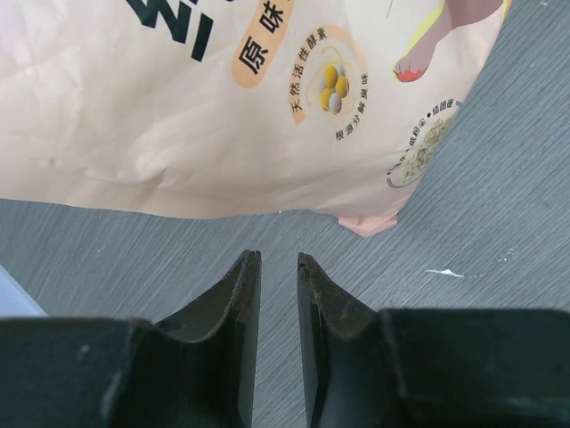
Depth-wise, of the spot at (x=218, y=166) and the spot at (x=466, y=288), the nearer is the spot at (x=218, y=166).
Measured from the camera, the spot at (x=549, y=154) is 0.208 metres away.
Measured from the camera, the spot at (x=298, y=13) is 0.106 metres away.
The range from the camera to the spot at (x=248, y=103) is 0.106 metres.
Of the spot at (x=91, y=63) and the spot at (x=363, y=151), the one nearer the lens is the spot at (x=91, y=63).
